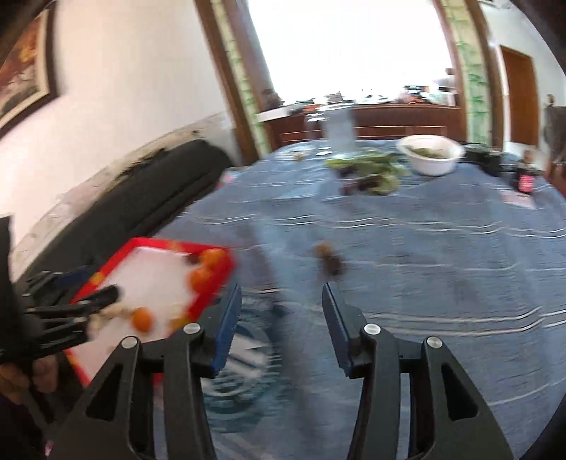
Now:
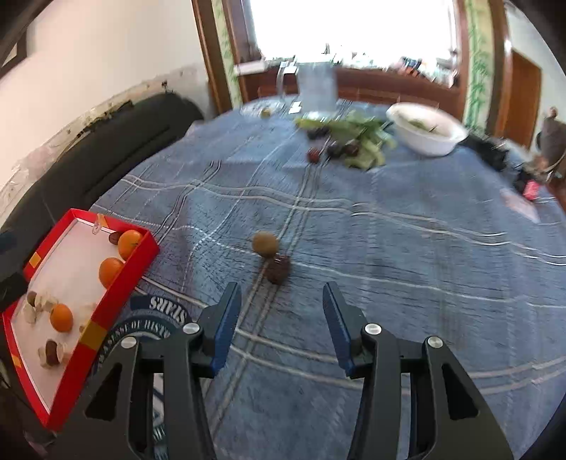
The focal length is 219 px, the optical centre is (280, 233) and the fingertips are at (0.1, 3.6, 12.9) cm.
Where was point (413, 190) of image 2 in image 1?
[425, 203]
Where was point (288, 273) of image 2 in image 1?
[341, 268]
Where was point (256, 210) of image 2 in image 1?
[310, 231]
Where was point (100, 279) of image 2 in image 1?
[186, 287]
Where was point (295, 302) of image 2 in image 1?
[350, 284]
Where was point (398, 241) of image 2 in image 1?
[416, 239]
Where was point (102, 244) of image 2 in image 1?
[177, 263]
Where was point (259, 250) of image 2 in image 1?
[319, 256]
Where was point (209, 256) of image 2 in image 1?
[280, 264]
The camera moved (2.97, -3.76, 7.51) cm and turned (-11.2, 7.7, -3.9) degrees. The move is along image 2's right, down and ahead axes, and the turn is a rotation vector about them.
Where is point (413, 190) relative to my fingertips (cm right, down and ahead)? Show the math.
Same point in image 1: (425, 203)
Lens distortion: too large to triangulate
Estimated depth ≈ 22.7 cm
Right of the camera ≈ 16.2 cm
Down from the camera ≈ -5.3 cm
From the fingertips = (right, down, depth) - fingertips = (16.2, -5.3, 22.7) - (0.1, 3.6, 12.9) = (16.1, -8.9, 9.8) cm
Between the fingers? no
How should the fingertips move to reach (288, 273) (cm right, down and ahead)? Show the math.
Same point in image 1: (341, 268)
Lens distortion: small
Corrected for the turn = (341, 268) rotated by (11.2, -7.7, 3.9) degrees = (309, 227)
Shift in y = 227 - 273 = -46 px
Pixels from centre = 227 - 233 = -6 px
Depth = (focal length · move down - pixels from centre · move ahead) / shift = (219 · (-3.76) - (-6) · 7.51) / (-46) = (-823.44 - (-45.06)) / (-46) = -778.38 / (-46) = 16.9 cm
Right of the camera = (x - centre x) · depth / focal length = (288 - 280) · 16.9 / 219 = 0.6 cm
Down from the camera = (y - centre y) · depth / focal length = (273 - 233) · 16.9 / 219 = 3.1 cm
From the fingertips = (right, down, depth) - fingertips = (0.6, 3.1, 16.9) - (0.1, 3.6, 12.9) = (0.5, -0.5, 4.0) cm
Between the fingers? no
